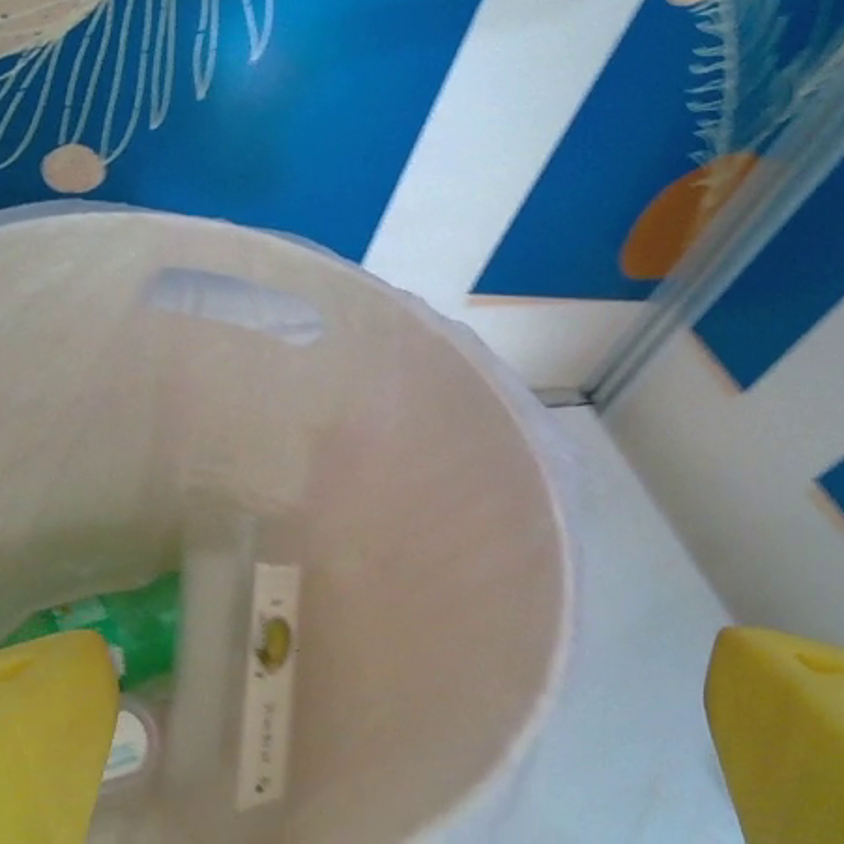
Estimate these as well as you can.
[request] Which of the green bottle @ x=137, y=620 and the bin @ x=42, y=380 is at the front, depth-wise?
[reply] bin
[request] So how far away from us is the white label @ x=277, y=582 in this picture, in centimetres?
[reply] 40.8
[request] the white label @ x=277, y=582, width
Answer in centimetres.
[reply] 2.5
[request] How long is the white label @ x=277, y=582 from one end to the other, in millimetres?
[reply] 121
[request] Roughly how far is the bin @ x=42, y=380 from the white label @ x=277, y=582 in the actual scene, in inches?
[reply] 6.4
